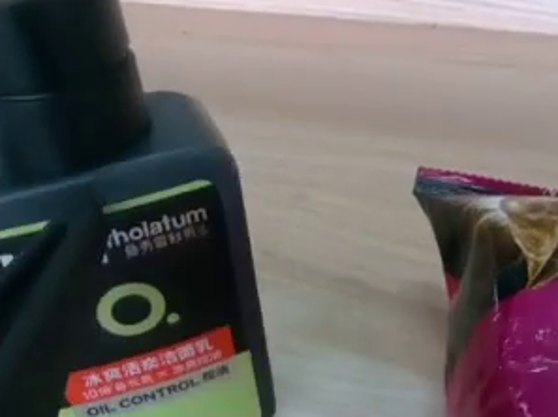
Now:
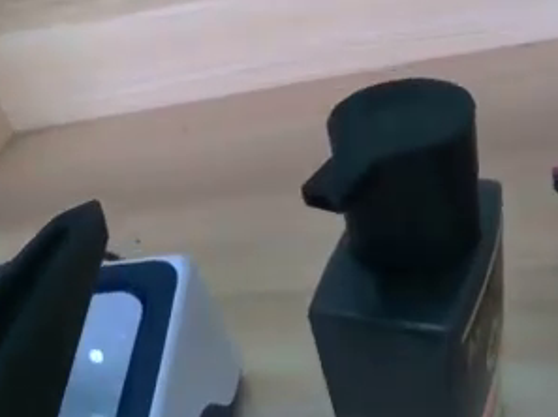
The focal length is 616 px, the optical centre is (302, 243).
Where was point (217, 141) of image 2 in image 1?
[194, 49]
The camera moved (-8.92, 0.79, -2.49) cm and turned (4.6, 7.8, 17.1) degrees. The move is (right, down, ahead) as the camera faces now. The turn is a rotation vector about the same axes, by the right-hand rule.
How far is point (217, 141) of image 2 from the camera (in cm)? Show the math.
In image 1: (194, 49)
Lens distortion: small
Without the rotation = (194, 49) rotated by (-4.6, -7.8, -17.1) degrees = (62, 148)
Disparity in x = 62 − 217 = -155 px
Pixels from centre = 62 − 302 = -240 px
Depth = (focal length × move right − pixels from centre × move ahead) / disparity = (616 × (-8.92) − (-240) × (-2.49)) / (-155) = (-5494.72 − 597.6) / (-155) = -6092.32 / (-155) = 39.3 cm
